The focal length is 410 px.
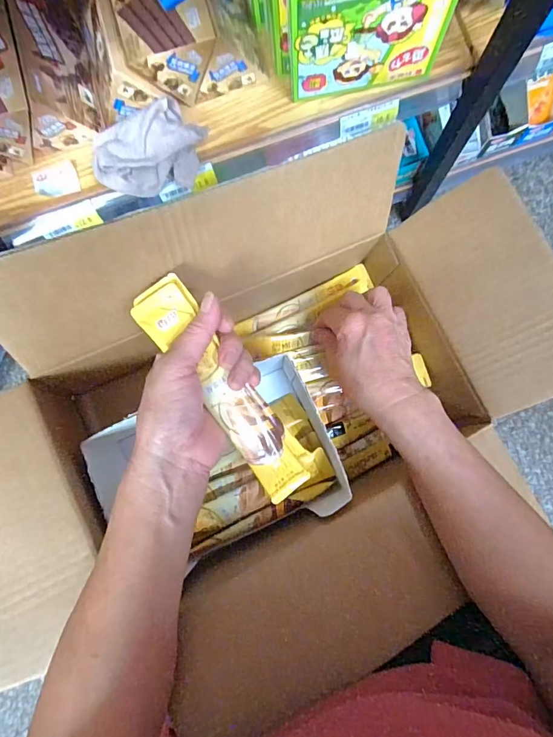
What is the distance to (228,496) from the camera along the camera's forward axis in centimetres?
37.5

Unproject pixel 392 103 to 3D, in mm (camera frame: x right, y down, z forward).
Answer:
(149, -342, 534)

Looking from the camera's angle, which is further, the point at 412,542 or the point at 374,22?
the point at 374,22

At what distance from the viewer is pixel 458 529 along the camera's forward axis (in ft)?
1.03

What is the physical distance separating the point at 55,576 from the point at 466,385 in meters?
0.38

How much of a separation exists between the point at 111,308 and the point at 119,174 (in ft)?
0.92

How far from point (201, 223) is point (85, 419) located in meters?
0.25

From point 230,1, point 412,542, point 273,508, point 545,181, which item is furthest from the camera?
point 545,181

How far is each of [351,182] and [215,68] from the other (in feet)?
0.95

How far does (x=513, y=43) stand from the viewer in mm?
462

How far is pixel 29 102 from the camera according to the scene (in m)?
0.46

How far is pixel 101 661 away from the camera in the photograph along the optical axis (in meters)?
0.25

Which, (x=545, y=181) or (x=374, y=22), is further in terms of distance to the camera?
(x=545, y=181)

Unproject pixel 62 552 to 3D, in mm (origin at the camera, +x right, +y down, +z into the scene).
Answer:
(-157, 135, 304)

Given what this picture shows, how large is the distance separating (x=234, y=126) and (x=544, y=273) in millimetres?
405

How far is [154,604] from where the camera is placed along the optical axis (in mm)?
261

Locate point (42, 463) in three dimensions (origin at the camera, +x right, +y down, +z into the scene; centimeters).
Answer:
(-17.5, 7.1, 31.0)

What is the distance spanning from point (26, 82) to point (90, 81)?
0.366ft

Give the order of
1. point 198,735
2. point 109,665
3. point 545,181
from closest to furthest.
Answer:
point 109,665
point 198,735
point 545,181

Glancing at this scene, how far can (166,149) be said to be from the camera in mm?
484

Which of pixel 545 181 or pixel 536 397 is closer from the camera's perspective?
pixel 536 397

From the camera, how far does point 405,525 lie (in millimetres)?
341

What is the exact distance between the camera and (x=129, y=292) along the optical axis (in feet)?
1.01
